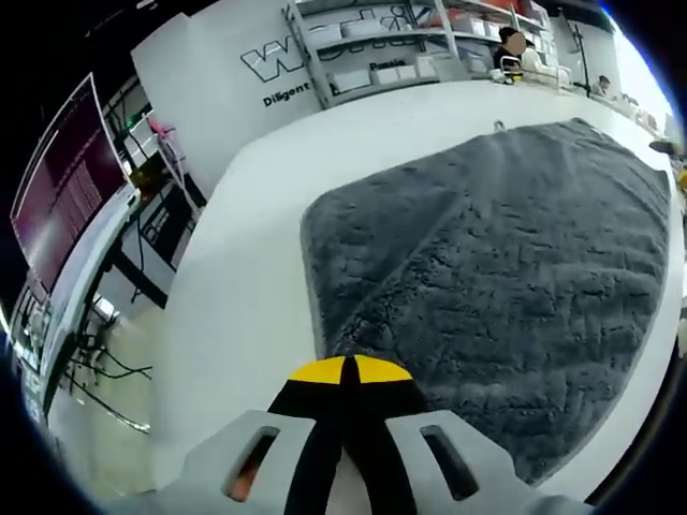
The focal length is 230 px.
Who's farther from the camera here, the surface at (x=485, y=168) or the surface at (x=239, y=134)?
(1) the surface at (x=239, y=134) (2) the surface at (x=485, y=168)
(1)
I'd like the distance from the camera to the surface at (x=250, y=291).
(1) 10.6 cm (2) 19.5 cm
(2)
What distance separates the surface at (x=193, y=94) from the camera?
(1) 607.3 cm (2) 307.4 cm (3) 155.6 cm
(3)
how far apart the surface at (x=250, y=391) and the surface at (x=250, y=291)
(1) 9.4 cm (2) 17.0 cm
(1)
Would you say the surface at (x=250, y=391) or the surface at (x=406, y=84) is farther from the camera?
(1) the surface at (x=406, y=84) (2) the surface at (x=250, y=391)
(1)
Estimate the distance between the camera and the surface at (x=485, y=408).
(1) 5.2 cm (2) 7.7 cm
(2)
